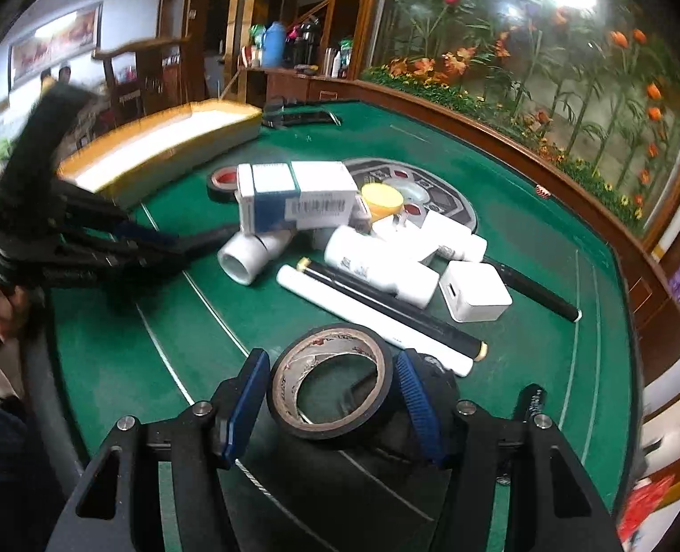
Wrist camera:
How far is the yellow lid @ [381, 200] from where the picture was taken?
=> about 238 mm
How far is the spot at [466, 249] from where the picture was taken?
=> about 221 mm
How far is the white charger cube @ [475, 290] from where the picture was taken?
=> about 192 mm
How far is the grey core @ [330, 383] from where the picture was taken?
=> about 152 mm
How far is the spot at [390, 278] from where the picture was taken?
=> about 182 mm
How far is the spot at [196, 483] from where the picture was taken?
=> about 42 mm
